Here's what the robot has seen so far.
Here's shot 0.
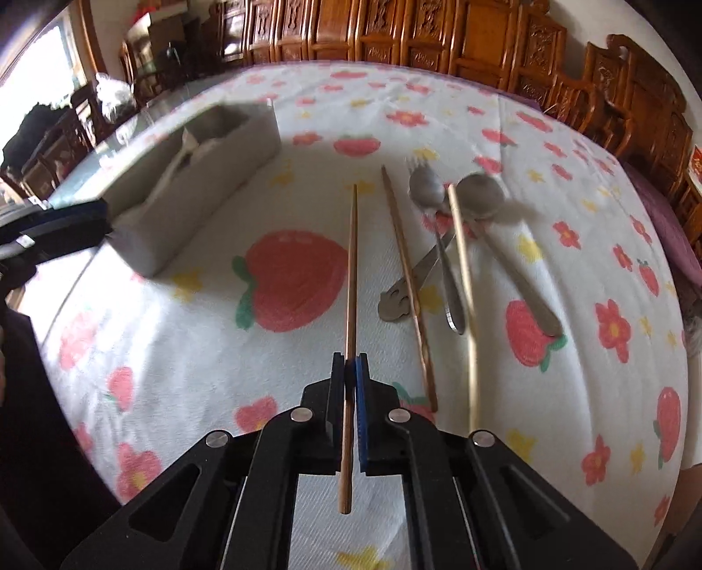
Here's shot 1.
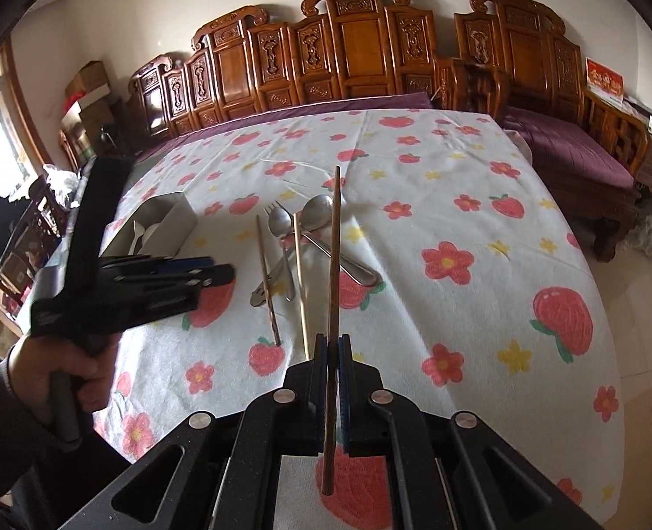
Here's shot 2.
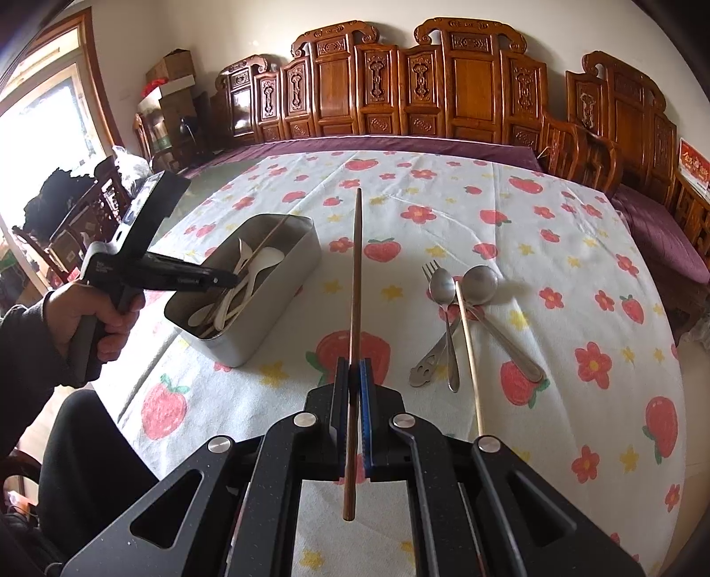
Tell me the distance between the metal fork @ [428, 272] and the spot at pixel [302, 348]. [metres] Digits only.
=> 0.174
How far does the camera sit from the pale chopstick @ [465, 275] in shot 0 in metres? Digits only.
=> 0.162
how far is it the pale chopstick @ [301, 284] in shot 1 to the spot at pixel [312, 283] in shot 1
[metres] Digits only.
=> 0.011
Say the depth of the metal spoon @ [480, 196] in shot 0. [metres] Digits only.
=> 0.193
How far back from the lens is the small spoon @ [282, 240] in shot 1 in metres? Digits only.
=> 0.323
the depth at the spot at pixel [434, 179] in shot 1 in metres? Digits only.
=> 0.354
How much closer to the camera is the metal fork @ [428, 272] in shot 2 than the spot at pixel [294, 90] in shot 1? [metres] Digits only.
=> 0.842
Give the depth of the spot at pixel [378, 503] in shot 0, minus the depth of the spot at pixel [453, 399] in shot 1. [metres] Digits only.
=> -0.063
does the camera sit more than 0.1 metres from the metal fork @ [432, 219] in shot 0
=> Yes.
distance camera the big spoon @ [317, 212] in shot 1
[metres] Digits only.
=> 0.326
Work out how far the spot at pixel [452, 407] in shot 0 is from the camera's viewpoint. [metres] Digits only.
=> 0.128
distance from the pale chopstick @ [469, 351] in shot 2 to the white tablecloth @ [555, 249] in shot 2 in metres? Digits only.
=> 0.242
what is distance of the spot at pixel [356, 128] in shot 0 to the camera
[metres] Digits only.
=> 0.278
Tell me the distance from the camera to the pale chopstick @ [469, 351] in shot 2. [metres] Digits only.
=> 0.238
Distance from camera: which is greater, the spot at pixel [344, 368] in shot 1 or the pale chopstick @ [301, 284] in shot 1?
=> pale chopstick @ [301, 284] in shot 1
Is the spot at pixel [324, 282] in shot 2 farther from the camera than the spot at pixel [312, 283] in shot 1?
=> Yes.
